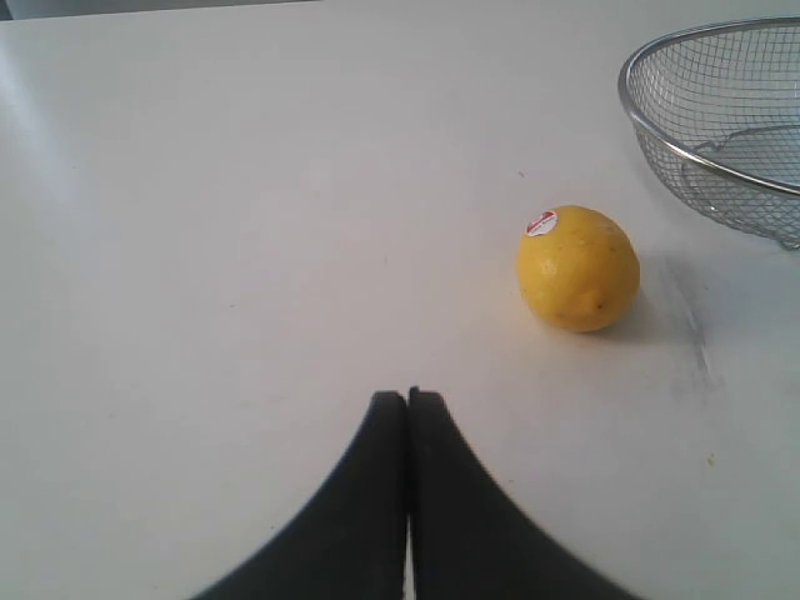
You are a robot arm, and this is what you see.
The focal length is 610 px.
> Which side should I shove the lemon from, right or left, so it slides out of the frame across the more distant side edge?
right
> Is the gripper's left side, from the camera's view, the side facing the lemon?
no
